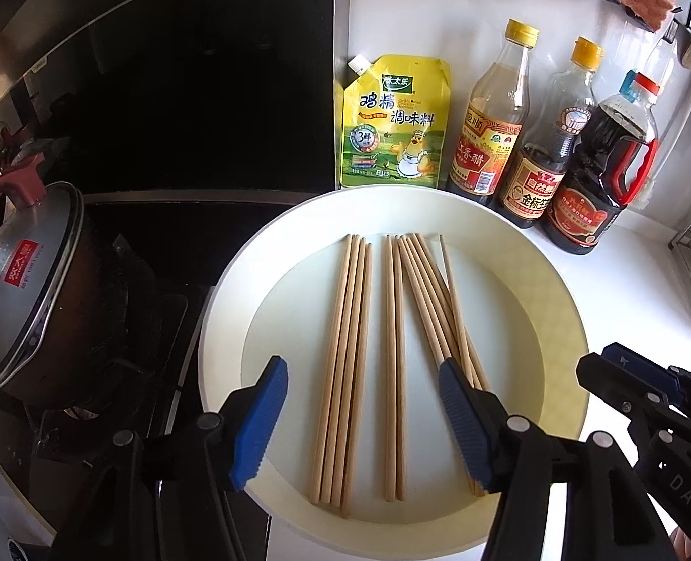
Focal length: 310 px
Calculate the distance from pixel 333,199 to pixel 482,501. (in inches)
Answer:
10.7 in.
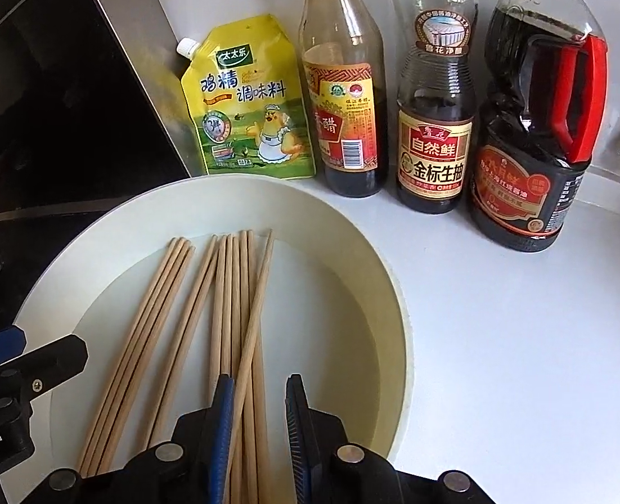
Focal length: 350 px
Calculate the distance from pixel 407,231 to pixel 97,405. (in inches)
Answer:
11.6 in.
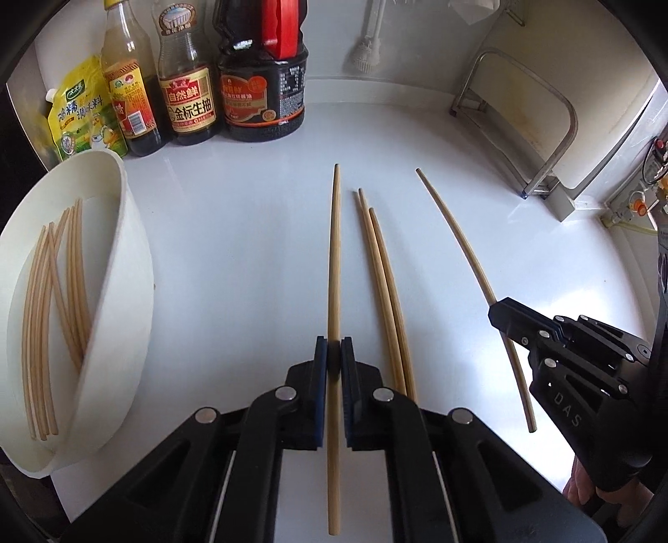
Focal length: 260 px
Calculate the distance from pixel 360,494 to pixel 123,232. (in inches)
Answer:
8.7 in.
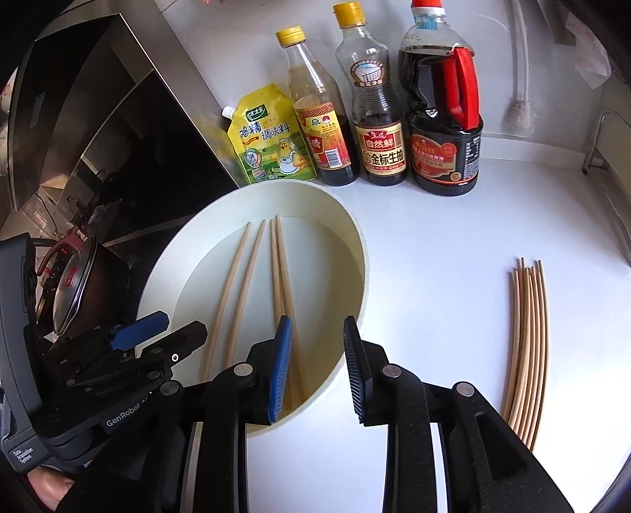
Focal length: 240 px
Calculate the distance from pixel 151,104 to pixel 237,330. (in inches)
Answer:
13.6 in.
